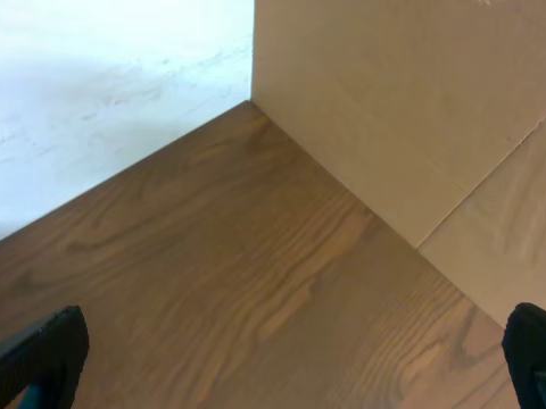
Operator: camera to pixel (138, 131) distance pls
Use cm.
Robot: 59.0
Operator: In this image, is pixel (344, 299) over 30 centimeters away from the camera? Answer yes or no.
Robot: Yes
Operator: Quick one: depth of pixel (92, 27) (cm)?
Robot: 42.8
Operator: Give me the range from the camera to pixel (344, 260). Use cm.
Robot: 56.9
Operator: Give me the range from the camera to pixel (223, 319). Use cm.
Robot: 51.7
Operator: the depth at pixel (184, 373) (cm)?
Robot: 48.1
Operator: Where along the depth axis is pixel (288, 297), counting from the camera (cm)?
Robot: 53.6
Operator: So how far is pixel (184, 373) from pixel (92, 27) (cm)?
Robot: 42.8
